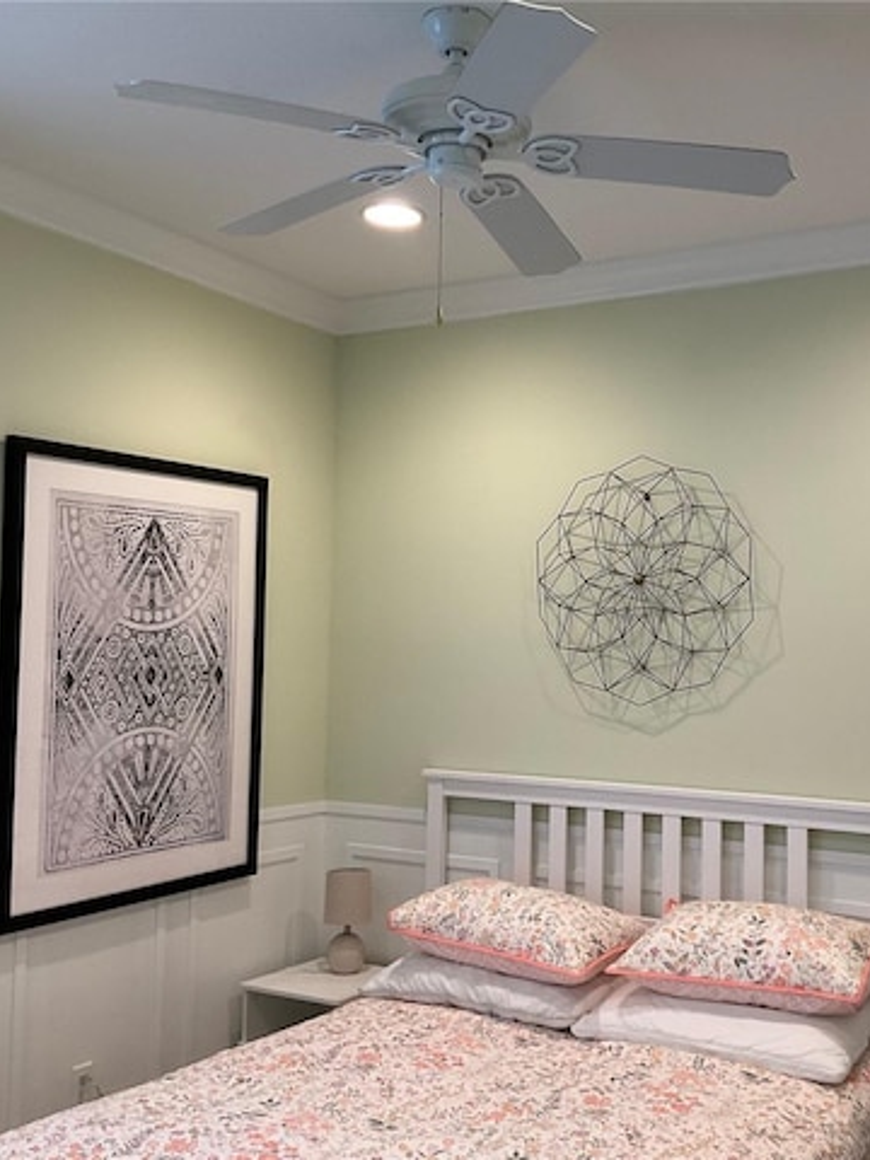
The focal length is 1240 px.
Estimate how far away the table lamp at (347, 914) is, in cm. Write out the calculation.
Opposite edges: (347, 867), (347, 975)
True span: about 33.5 cm
Span in pixels = 975 - 867 = 108 px
Depth = focal length * true span / span in pixels = 1240 * 33.5 / 108 = 384.6 cm
